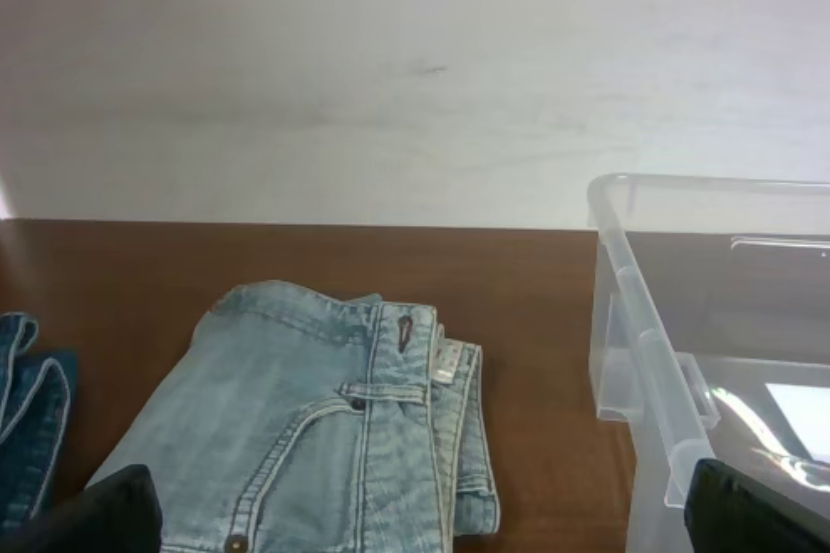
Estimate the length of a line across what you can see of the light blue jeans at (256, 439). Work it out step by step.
Real size: about 19.8 cm
Edges: (123, 438), (485, 441)
Size in the image = sqrt((485 - 123)^2 + (441 - 438)^2) = 362 px
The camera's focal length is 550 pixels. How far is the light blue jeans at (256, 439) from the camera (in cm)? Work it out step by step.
Depth = focal length * real size / size in the image = 550 * 19.8 / 362 = 30.1 cm
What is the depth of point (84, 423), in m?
0.355
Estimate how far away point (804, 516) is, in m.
0.071
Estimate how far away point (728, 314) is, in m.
0.383
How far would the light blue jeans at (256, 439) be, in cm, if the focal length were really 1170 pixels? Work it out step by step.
Depth = focal length * real size / size in the image = 1170 * 19.8 / 362 = 64.0 cm
